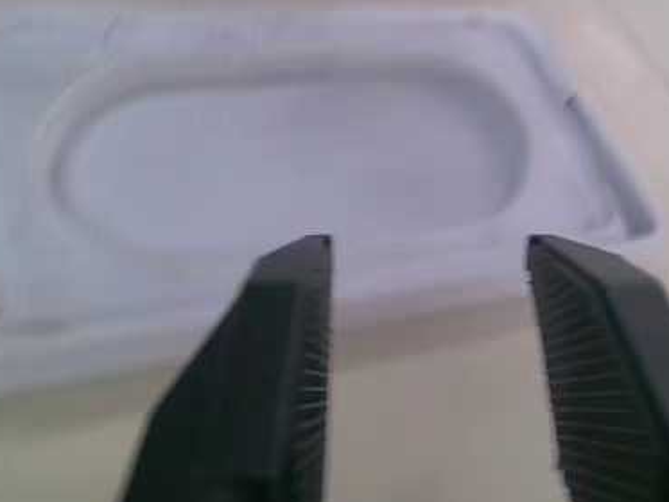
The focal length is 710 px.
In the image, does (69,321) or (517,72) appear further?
(517,72)

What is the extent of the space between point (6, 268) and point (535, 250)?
4.68 inches

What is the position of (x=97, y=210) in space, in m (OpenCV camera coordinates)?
(-0.058, -0.010, 0.175)

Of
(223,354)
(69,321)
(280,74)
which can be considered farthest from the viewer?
(280,74)

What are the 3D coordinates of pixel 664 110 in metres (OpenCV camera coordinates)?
(0.127, -0.054, 0.264)

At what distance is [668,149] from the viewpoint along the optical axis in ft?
0.825

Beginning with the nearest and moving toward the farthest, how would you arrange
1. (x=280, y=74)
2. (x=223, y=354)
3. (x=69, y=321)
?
1. (x=223, y=354)
2. (x=69, y=321)
3. (x=280, y=74)

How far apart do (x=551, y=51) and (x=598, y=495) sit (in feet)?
0.733

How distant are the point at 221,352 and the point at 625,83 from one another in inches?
9.65

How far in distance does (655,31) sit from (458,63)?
11.4 centimetres

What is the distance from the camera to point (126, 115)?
19.4cm

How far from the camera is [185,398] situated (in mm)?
66

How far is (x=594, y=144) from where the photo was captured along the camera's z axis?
0.788 ft

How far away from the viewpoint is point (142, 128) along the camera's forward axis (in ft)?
0.633

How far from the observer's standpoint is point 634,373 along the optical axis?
64mm

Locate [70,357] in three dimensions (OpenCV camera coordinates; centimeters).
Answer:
(-5.5, 2.2, 15.3)

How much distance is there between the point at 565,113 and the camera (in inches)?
9.63

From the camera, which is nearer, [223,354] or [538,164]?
[223,354]

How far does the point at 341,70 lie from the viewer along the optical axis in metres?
0.226

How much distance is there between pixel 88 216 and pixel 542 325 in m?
0.120

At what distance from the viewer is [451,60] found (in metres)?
0.243

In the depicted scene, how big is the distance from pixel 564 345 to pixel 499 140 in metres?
0.156

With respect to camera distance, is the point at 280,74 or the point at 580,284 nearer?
the point at 580,284
